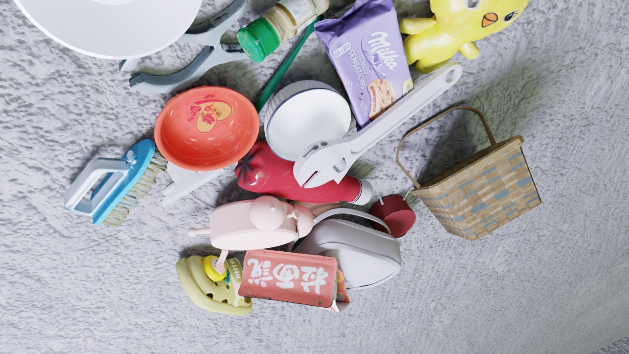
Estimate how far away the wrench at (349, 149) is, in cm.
62.0
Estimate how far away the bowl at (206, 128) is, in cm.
57.7
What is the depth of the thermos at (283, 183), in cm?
69.7
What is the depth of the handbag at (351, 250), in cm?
85.9
